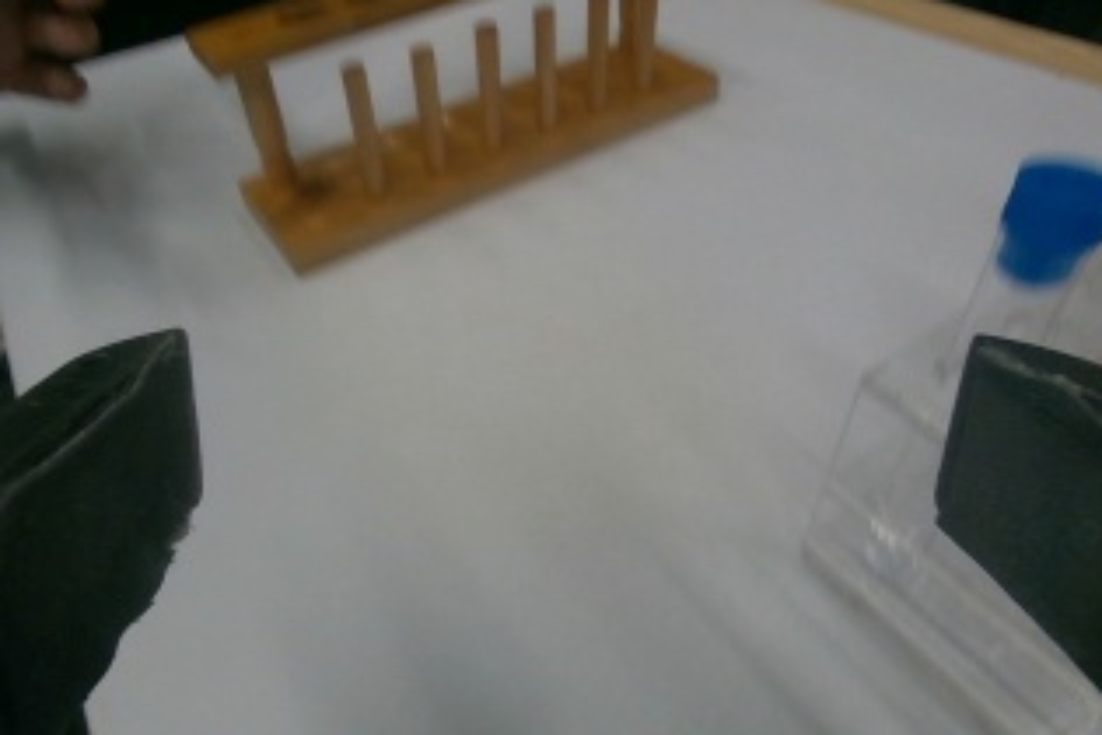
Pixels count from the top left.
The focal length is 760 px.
In the real world, the longest dimension of the cap seen at (x=1068, y=190) is about 0.9 inches.
The estimated depth of the cap seen at (x=1068, y=190) from the camera is 5.0 inches.
